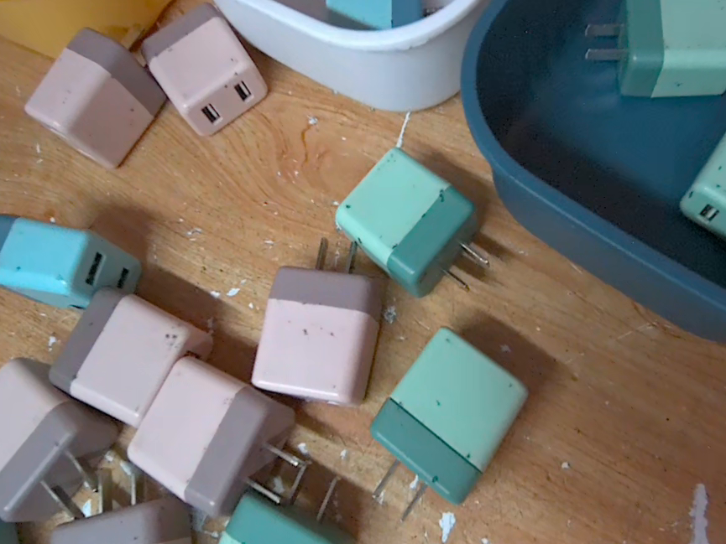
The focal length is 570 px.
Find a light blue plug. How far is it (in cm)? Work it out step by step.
Position in the image: (53, 262)
Endpoints: (48, 303), (63, 227)
Span in the image = sqrt((63 - 48)^2 + (303 - 227)^2) = 77 px
True span ≈ 2.9 cm
Distance = focal length * true span / span in the image = 570 * 2.9 / 77 = 21.5 cm
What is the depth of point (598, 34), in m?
0.261
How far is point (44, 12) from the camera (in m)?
0.258
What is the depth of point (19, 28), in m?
0.270
